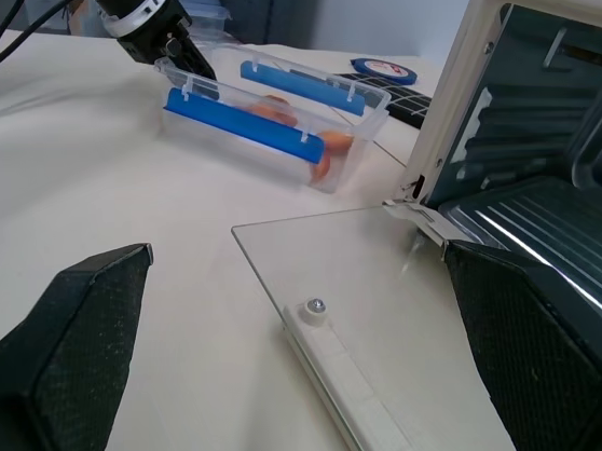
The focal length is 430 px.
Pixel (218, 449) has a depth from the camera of 183 mm.
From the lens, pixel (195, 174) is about 368 mm away.
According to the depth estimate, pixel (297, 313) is 231 mm from the camera.
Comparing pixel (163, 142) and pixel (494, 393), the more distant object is pixel (163, 142).
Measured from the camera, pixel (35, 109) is 392 mm away.
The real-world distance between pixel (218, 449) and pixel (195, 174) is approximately 240 mm.
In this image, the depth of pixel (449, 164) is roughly 317 mm.
